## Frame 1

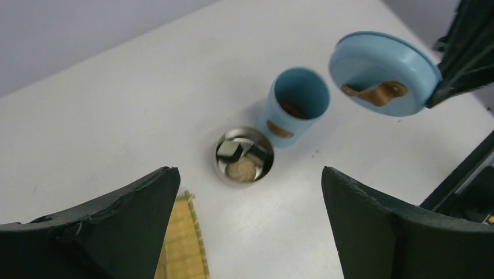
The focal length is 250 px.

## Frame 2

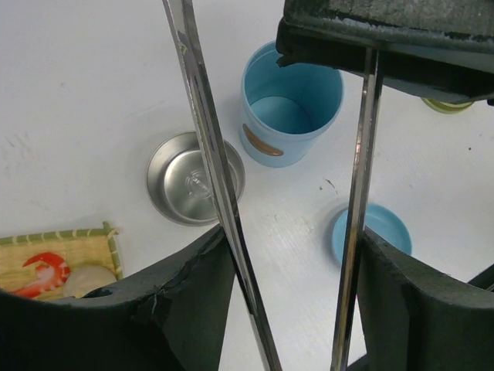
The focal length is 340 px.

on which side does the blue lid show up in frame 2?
Right.
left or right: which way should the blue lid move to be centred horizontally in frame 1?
Left.
